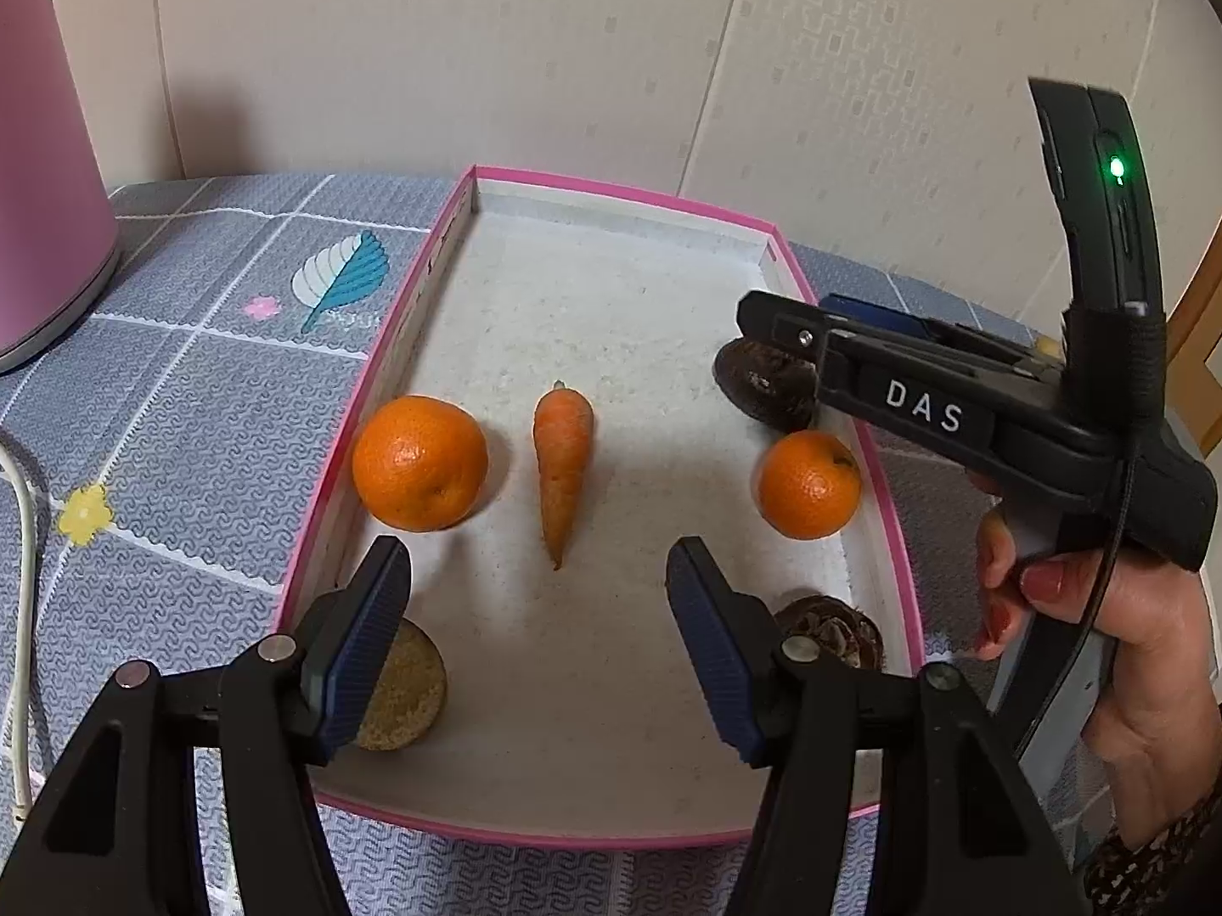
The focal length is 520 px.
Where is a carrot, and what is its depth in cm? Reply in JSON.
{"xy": [562, 458], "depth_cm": 16.9}
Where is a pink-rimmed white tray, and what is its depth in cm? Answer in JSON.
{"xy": [413, 314], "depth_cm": 20.9}
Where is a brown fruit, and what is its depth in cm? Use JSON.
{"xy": [830, 632], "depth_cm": 12.7}
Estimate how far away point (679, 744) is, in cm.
12.5
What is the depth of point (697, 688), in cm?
13.7
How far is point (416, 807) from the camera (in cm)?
10.7
